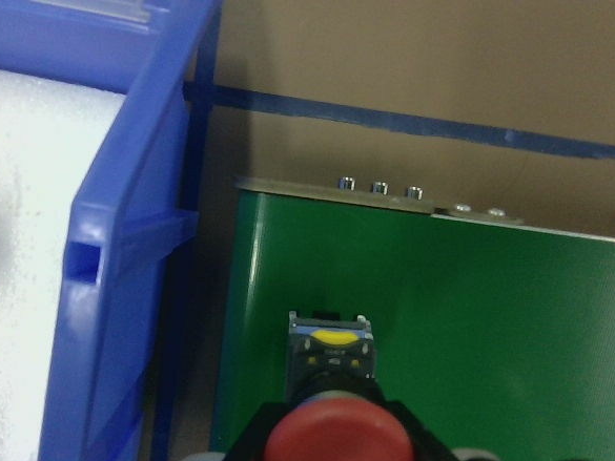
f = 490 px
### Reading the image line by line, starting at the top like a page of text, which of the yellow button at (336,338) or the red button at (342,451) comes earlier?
the yellow button

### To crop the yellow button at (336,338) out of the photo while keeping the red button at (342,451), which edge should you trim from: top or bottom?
top

